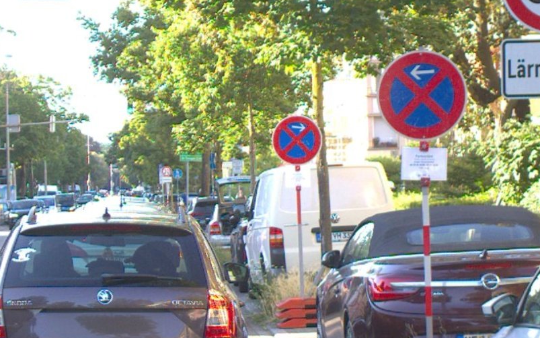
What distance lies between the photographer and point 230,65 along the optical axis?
4701cm

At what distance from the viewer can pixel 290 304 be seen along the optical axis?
93.8 feet

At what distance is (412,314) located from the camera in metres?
15.8

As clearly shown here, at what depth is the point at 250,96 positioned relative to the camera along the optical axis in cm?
5005
